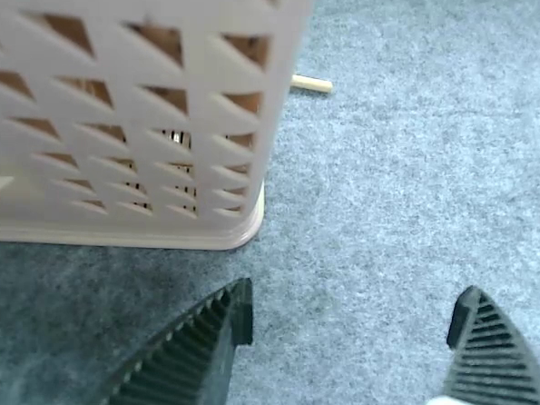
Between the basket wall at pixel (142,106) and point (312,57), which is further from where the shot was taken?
point (312,57)

